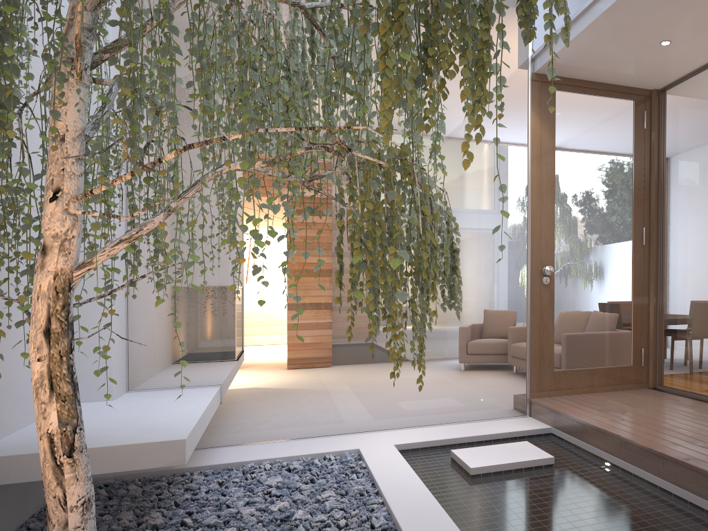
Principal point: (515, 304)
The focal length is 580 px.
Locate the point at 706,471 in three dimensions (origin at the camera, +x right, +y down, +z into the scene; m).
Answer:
(0.86, 0.74, 2.59)

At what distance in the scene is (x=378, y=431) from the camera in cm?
399

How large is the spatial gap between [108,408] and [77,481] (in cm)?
182

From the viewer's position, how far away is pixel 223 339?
362cm

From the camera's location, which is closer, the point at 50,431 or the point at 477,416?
the point at 50,431

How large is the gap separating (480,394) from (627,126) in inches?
95.6

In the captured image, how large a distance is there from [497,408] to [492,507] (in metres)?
1.65

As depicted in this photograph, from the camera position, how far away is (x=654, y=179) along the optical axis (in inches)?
188

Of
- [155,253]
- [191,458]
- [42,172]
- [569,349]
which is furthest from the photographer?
[569,349]

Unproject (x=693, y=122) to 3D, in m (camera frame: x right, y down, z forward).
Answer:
(1.30, -1.38, 4.39)

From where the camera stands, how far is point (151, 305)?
11.4 ft

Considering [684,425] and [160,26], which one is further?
[684,425]

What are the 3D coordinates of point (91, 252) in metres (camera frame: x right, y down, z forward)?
(-0.76, -0.09, 1.04)

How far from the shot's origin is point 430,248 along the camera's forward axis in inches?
64.7

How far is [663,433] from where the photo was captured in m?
3.27

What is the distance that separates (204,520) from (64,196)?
166 cm

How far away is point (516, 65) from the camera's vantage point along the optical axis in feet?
14.2

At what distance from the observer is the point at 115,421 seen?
8.60 ft

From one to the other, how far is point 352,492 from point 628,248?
2.89 meters

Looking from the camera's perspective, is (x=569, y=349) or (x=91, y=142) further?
(x=569, y=349)

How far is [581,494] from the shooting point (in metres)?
2.85

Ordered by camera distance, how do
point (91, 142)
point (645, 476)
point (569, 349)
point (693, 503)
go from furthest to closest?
point (569, 349), point (645, 476), point (693, 503), point (91, 142)

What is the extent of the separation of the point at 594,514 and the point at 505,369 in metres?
1.87
